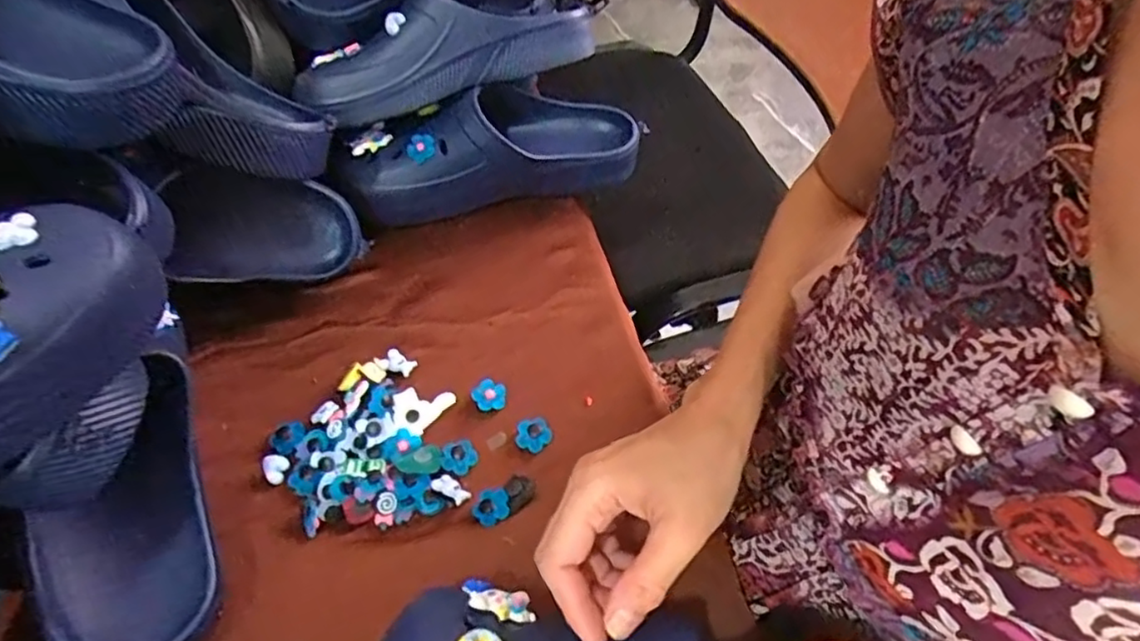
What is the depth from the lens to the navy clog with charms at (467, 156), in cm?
59.1
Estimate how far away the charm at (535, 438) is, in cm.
46.8
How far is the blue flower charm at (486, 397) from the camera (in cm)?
48.8
